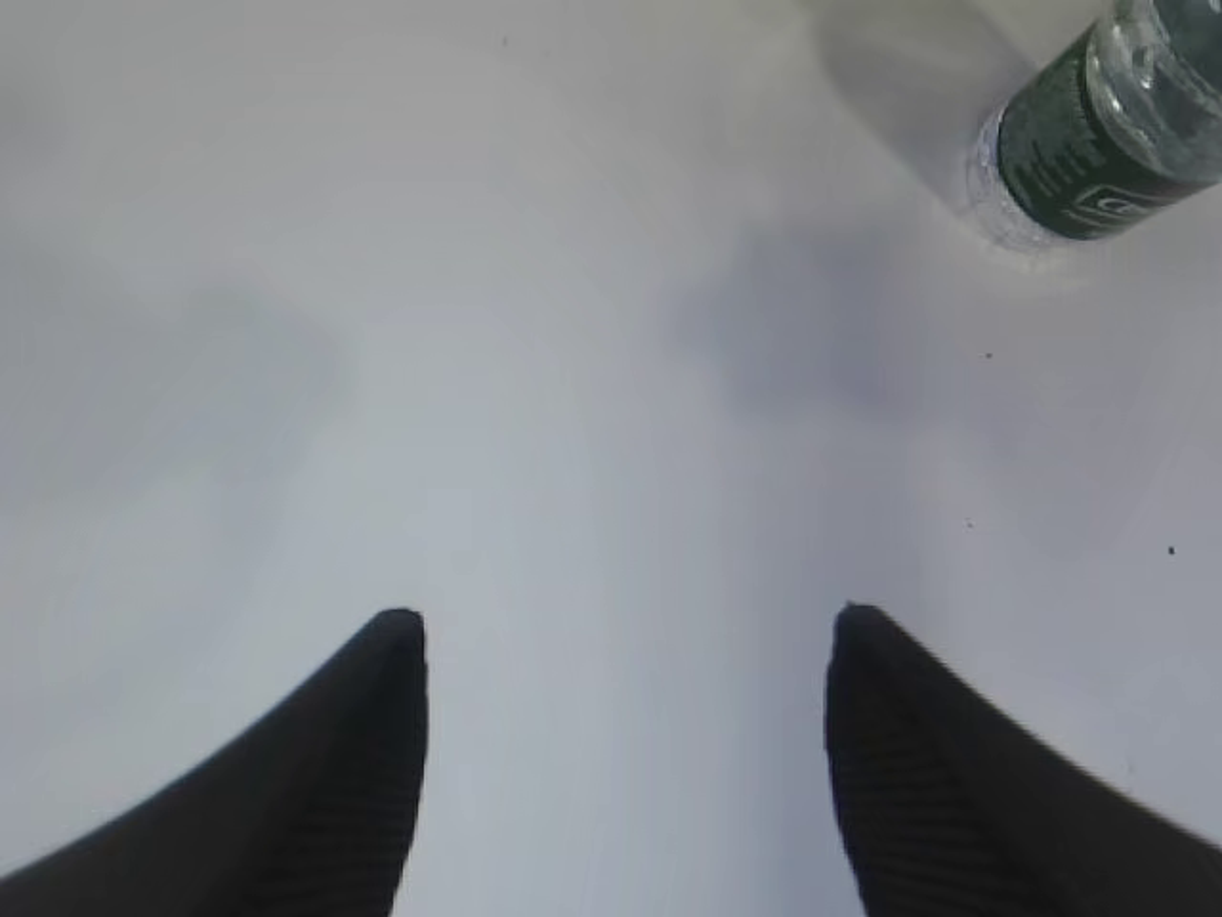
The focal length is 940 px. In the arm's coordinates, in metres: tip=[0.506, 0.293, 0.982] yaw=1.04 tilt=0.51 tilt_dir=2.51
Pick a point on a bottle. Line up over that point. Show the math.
Bottle: at (1110, 138)
Going straight down, the gripper lands at: (585, 600)
Offset right in the image ≈ 0.142 m
Offset up in the image ≈ 0.131 m
Image right, in the arm's axes = (cos(yaw), sin(yaw)) = (cos(1.04), sin(1.04)) = (0.506, 0.862)
Image up, in the arm's axes = (-sin(yaw), cos(yaw)) = (-0.862, 0.506)
Move = offset right * image right + offset up * image up = 0.142 * (0.506, 0.862) + 0.131 * (-0.862, 0.506) = (-0.041, 0.189) m
Target = tip + move = (0.506, 0.293) + (-0.041, 0.189) = (0.465, 0.482) m
Length of the move = sqrt((-0.041)^2 + 0.189^2) = 0.193 m
Lined up before moving (within 0.02 m)? 0.193 >= 0.02, so no
